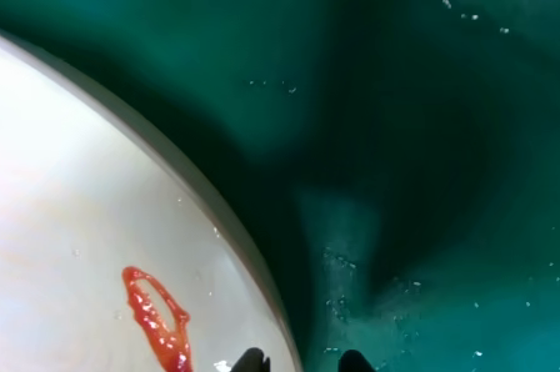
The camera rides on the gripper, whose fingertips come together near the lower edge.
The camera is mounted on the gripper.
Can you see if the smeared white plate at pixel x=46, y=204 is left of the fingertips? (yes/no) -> yes
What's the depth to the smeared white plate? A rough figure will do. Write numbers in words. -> four inches
